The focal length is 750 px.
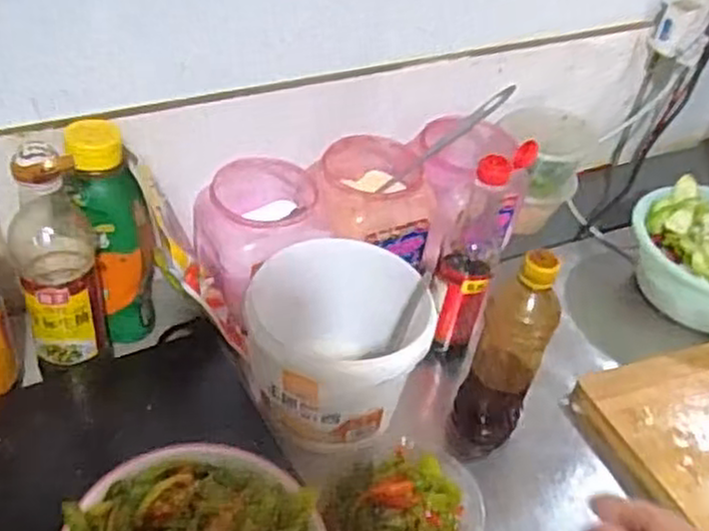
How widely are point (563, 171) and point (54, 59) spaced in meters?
0.60

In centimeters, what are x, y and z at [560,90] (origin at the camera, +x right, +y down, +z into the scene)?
(27.0, -23.1, 104.4)

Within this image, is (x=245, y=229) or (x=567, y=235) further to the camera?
(x=567, y=235)

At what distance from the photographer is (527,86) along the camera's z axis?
39.73 inches

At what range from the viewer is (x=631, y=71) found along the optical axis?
3.651 feet

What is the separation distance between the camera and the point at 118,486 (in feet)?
1.83

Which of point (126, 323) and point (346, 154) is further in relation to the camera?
point (346, 154)

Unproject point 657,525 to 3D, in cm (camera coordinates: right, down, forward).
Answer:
(15.8, 13.7, 40.8)

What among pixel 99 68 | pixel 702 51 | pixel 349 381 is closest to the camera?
pixel 349 381

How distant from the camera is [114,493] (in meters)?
0.55

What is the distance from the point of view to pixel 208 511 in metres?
0.53

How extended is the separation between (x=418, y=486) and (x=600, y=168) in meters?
0.66

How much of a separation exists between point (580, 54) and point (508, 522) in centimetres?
62.1

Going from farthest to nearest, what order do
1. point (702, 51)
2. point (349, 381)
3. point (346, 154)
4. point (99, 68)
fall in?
1. point (702, 51)
2. point (346, 154)
3. point (99, 68)
4. point (349, 381)

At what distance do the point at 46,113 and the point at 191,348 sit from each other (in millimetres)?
278

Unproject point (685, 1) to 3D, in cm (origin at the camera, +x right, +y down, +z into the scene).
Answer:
(41.7, -33.4, 102.1)

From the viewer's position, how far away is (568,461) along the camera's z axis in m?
0.77

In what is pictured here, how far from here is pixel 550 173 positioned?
3.152ft

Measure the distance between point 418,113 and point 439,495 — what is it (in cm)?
48.9

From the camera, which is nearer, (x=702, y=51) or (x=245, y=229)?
(x=245, y=229)

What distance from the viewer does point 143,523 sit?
20.89 inches

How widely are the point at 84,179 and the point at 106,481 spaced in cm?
28.2

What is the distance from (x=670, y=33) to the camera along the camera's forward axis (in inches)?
40.74
